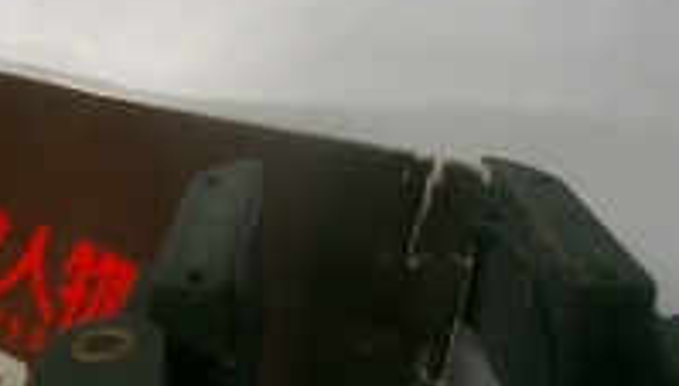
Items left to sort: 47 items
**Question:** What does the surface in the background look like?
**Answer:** A plain, pale grey-white surface

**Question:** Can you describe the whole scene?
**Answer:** Two dark gripper fingers are positioned around the end of a dark brown, flat-looking item with worn, pale edges. Bright red characters are printed on the item at the left. Behind it is a plain, pale grey-white surface.

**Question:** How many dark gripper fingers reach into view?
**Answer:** There are two gripper fingers.

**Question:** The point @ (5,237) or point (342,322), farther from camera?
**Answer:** Probably the point @ (5,237).

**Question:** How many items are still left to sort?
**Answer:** There are 47 items left to sort.

